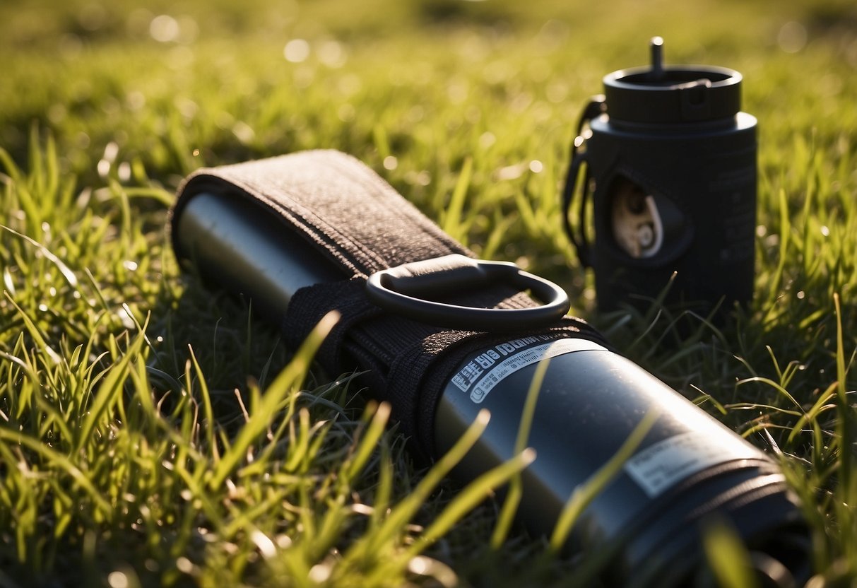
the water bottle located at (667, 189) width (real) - 9.4 cm
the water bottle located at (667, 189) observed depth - 64.1 cm
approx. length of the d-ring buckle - 8.8 cm
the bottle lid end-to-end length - 6.6 cm
